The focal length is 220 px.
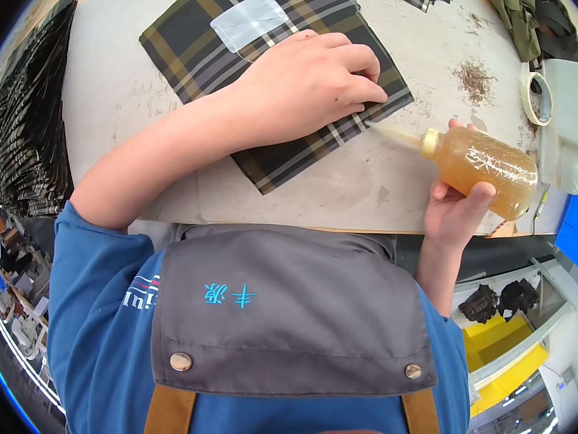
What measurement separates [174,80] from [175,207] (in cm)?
14.7

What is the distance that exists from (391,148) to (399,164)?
2.2cm

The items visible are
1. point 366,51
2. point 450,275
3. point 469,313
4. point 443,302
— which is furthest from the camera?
point 469,313

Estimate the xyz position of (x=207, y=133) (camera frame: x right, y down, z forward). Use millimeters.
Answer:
(-56, -56, 137)

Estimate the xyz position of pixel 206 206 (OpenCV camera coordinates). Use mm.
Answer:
(-95, -12, 246)

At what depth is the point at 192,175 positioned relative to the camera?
228 mm

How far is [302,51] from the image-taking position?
12.9 centimetres

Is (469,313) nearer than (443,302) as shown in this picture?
No

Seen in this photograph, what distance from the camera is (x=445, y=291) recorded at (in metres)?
0.231

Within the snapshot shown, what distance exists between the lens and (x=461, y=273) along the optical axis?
68.17 inches

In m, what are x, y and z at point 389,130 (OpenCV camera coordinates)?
(0.105, -0.092, 0.206)

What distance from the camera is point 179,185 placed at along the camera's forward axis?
233 millimetres

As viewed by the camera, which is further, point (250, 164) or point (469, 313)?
point (469, 313)

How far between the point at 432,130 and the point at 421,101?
0.200 feet

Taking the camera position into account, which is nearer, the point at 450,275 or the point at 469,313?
the point at 450,275

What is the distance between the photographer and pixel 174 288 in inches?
5.88

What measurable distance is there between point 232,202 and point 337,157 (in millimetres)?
124

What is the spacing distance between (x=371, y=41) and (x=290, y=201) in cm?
19.7

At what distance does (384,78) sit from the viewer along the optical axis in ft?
0.590

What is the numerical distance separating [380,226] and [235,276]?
18.0cm

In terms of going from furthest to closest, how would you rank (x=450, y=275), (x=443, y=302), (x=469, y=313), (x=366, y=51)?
(x=469, y=313) → (x=443, y=302) → (x=450, y=275) → (x=366, y=51)

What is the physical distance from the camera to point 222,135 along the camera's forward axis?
5.52 inches

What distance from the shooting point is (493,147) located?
11.6 centimetres
